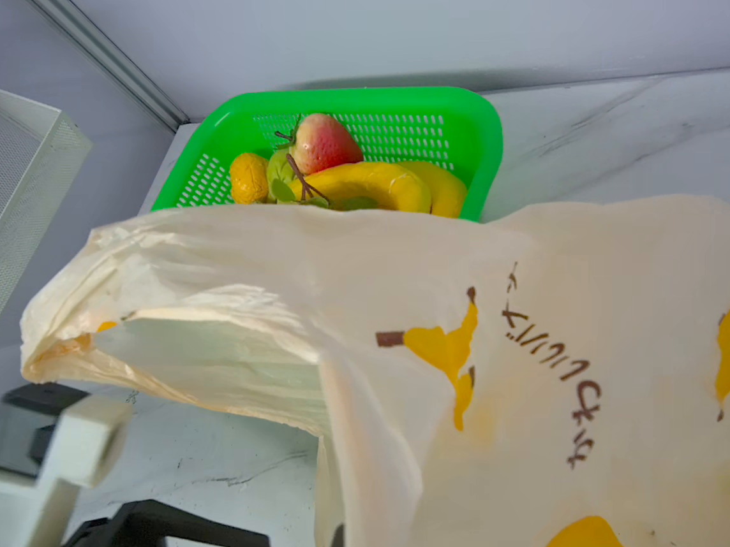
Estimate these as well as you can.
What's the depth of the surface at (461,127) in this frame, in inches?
14.5
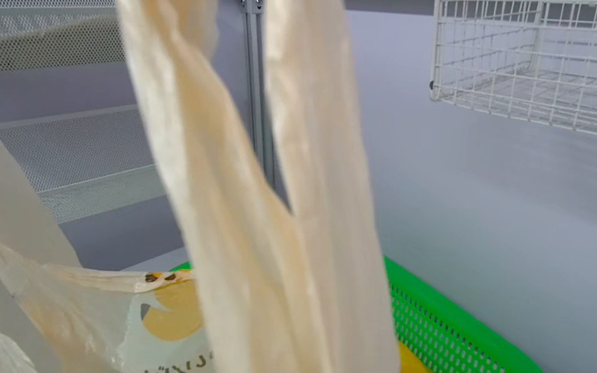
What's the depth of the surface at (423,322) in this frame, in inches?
17.1
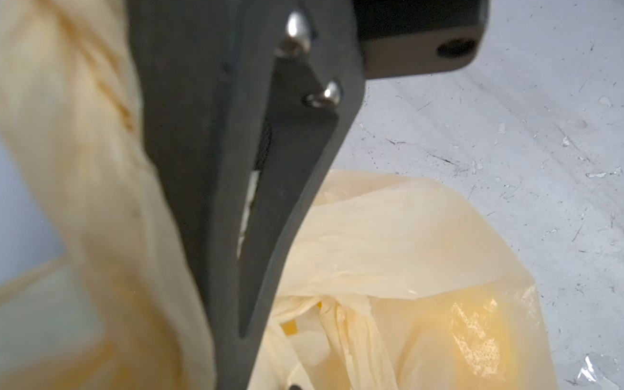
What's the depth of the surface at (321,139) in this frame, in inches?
3.0
